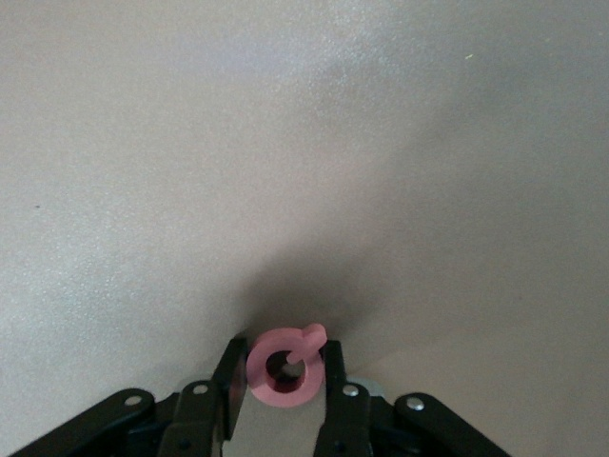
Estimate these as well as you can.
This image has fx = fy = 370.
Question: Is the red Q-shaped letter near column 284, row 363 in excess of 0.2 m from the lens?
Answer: No.

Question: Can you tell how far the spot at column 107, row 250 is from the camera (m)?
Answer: Approx. 0.15 m.

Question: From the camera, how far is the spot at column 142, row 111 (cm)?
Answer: Approx. 14 cm.

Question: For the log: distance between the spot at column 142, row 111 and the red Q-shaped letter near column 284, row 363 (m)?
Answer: Approx. 0.12 m.

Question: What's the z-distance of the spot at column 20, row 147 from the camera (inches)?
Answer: Approx. 5 in.

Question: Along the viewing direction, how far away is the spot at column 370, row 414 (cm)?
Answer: Approx. 11 cm.

